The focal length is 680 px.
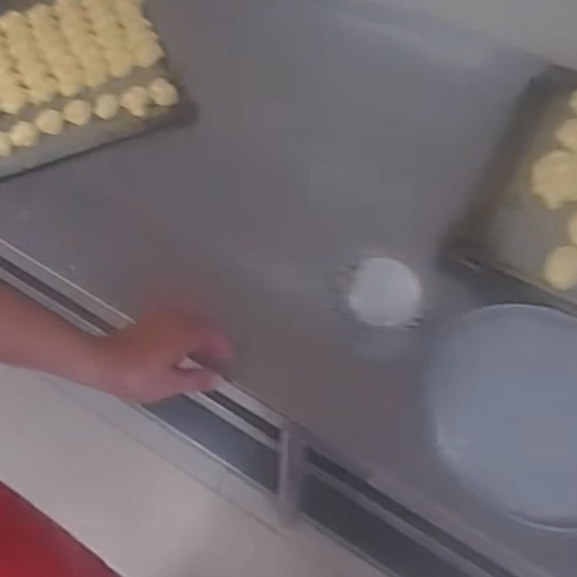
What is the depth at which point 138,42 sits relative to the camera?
98.3 centimetres

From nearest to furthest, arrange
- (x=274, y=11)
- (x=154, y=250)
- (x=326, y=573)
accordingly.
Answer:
(x=154, y=250)
(x=274, y=11)
(x=326, y=573)

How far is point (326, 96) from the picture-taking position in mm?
1188

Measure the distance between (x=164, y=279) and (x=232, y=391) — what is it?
6.57 inches

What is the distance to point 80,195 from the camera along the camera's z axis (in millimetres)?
836

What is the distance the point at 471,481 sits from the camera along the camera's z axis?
695mm

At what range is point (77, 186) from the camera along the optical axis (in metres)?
0.84

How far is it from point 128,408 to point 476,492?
0.95m

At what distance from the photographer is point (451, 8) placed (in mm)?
1021

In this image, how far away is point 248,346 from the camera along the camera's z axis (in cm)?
80.3

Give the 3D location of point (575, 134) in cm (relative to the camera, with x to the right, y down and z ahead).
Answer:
(33.6, -18.6, 85.4)

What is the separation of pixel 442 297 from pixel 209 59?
69.0 cm

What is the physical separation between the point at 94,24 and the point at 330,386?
25.58 inches

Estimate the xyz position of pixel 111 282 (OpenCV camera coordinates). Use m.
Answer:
(-0.216, -0.009, 0.813)

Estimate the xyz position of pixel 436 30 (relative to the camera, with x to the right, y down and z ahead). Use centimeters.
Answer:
(21.8, -39.1, 104.4)

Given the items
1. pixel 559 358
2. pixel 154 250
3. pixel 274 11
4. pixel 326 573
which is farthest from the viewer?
pixel 326 573

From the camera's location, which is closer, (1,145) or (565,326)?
(565,326)

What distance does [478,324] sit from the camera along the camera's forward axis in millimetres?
766

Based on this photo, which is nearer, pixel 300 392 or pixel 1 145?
pixel 300 392

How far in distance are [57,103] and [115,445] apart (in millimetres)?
812

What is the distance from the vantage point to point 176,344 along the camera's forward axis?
66.3cm

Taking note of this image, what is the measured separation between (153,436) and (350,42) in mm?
909
